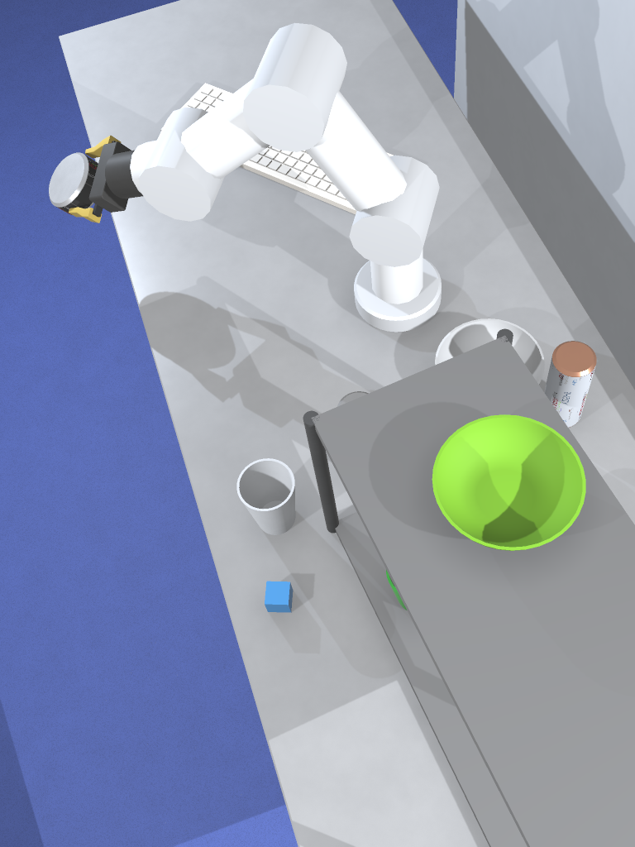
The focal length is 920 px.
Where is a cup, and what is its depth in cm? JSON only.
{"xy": [269, 492], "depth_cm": 119.0}
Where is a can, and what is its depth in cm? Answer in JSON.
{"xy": [73, 182], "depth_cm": 130.4}
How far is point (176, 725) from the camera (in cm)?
189.7
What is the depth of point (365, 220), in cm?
115.1
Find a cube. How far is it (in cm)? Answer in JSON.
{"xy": [279, 596], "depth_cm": 111.4}
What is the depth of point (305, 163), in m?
1.491
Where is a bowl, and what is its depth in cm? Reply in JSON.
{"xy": [508, 482], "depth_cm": 88.3}
